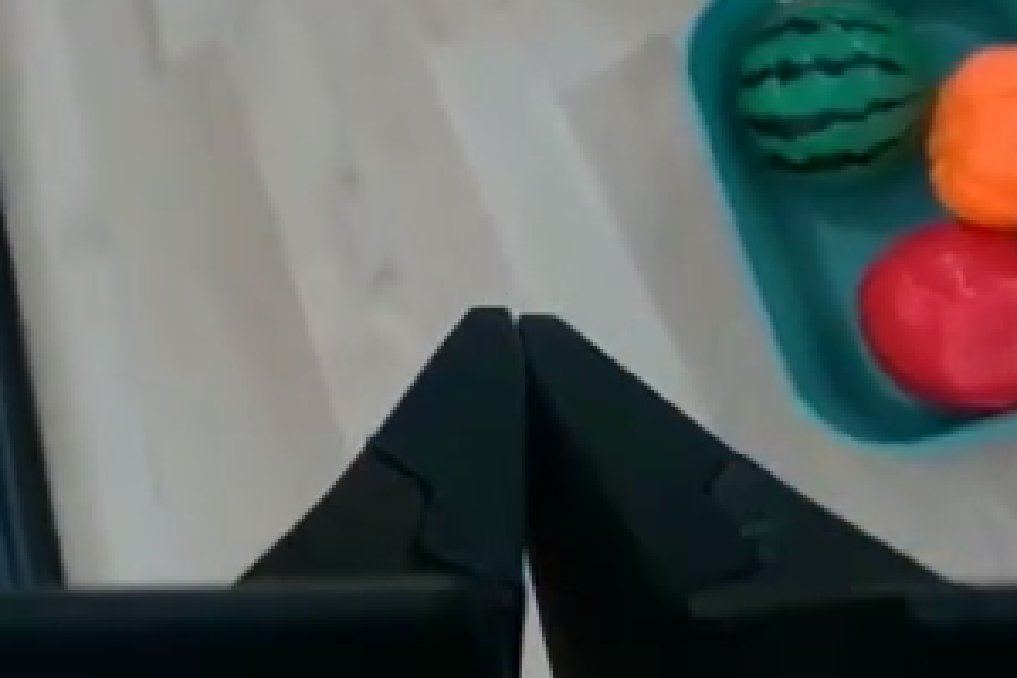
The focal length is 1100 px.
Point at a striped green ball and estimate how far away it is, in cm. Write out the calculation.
Location: (835, 69)
Opposite edges: (737, 86), (930, 86)
Apparent span = 930 - 737 = 193 px
Real span ≈ 5.6 cm
Distance = focal length × real span / apparent span = 1100 × 5.6 / 193 = 31.9 cm
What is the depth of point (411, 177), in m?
0.47
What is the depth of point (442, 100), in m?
0.47
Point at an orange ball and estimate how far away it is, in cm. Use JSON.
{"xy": [1015, 123], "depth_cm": 29.8}
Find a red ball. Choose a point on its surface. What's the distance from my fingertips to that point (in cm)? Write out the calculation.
Where the fingertips would meet: pixel (527, 372), depth ≈ 11.0 cm
Red ball: pixel (971, 320), depth ≈ 29.7 cm
Forward = object depth - fingertip depth = 29.7 - 11.0 = 18.7 cm
Right of the fingertips ≈ 13.8 cm
Down from the fingertips ≈ 1.9 cm
Distance = √(forward² + right² + down²) = √(18.7² + 13.8² + 1.9²) = 23.3 cm
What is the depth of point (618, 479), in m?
0.07
